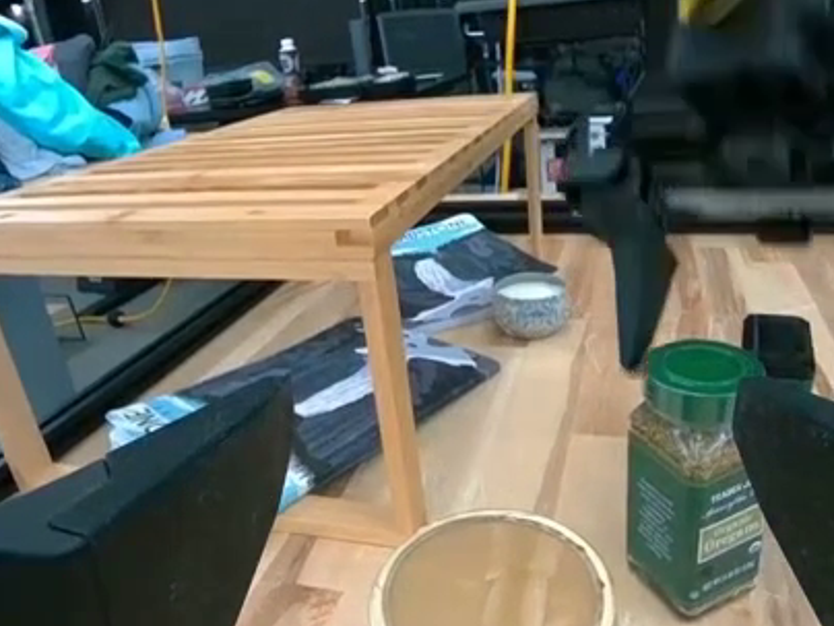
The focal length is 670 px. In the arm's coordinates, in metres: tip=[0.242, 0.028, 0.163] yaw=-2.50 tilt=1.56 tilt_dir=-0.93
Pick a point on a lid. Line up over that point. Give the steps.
Lid: pixel (700, 370)
Spot straight below the gripper: below the picture
Gap right in the picture ≈ 0.076 m
Gap up in the picture ≈ 0.127 m
Picture right, in the arm's axes = (cos(yaw), sin(yaw)) = (cos(-2.50), sin(-2.50)) = (-0.801, -0.598)
Picture up, in the arm's axes = (-sin(yaw), cos(yaw)) = (0.598, -0.801)
Move = gap right × picture right + gap up × picture up = 0.076 × (-0.801, -0.598) + 0.127 × (0.598, -0.801) = (0.015, -0.147) m
New position = tip + move = (0.242, 0.028) + (0.015, -0.147) = (0.257, -0.119) m
Length of the move = √(0.015² + (-0.147)²) = 0.148 m
Already lined up (within 0.02 m)? 0.148 ≥ 0.02, so no
